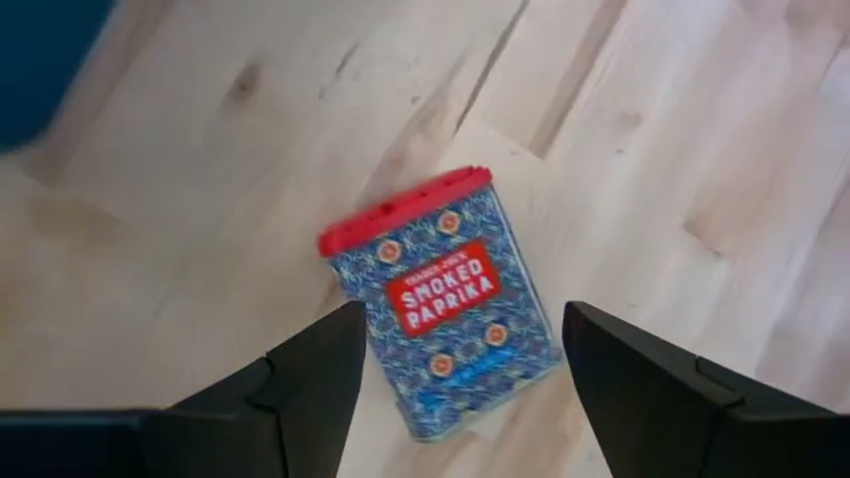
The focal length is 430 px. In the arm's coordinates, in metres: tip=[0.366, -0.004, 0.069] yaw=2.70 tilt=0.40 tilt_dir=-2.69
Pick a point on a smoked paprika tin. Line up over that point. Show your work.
Smoked paprika tin: pixel (442, 315)
Going straight down, the gripper lands at: (429, 295)
Gap right in the image: about 0.004 m
Gap up in the image: about -0.007 m
Image right, in the arm's axes = (cos(yaw), sin(yaw)) = (cos(2.70), sin(2.70)) = (-0.904, 0.427)
Image up, in the arm's axes = (-sin(yaw), cos(yaw)) = (-0.427, -0.904)
Move = gap right * image right + gap up * image up = 0.004 * (-0.904, 0.427) + (-0.007) * (-0.427, -0.904) = (-0.001, 0.008) m
New position = tip + move = (0.366, -0.004) + (-0.001, 0.008) = (0.365, 0.004) m
Distance to move = sqrt((-0.001)^2 + 0.008^2) = 0.008 m
Lined up to begin with (within 0.02 m)? 0.008 < 0.02, so yes
